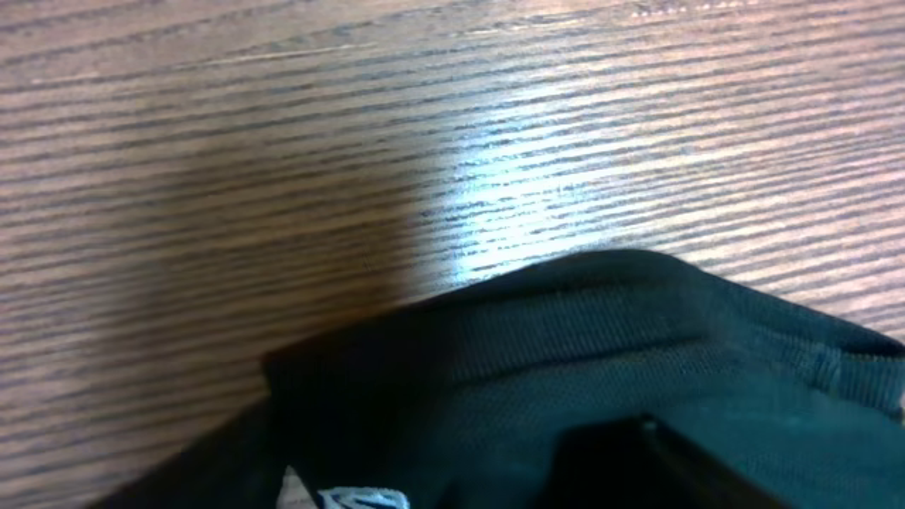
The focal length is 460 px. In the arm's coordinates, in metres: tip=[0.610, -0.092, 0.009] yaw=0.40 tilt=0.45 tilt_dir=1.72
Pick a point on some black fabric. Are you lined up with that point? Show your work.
Black fabric: at (439, 400)
Going straight down, the gripper lands at: (449, 418)
Gap right in the picture ≈ -0.003 m
Gap up in the picture ≈ 0.003 m
Picture right, in the arm's axes = (cos(yaw), sin(yaw)) = (cos(0.40), sin(0.40)) = (0.921, 0.389)
Picture up, in the arm's axes = (-sin(yaw), cos(yaw)) = (-0.389, 0.921)
Move = gap right × picture right + gap up × picture up = -0.003 × (0.921, 0.389) + 0.003 × (-0.389, 0.921) = (-0.004, 0.002) m
Target = tip + move = (0.610, -0.092) + (-0.004, 0.002) = (0.606, -0.090) m
Length of the move = √((-0.004)² + 0.002²) = 0.004 m
Lined up (within 0.02 m)? 0.004 < 0.02, so yes
